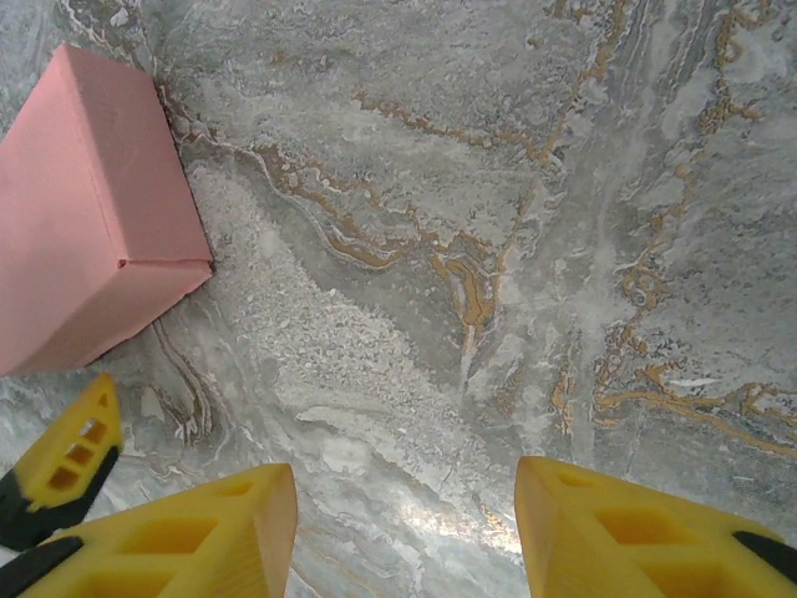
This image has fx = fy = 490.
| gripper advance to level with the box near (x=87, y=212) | 0.126 m |
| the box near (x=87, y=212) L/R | left |
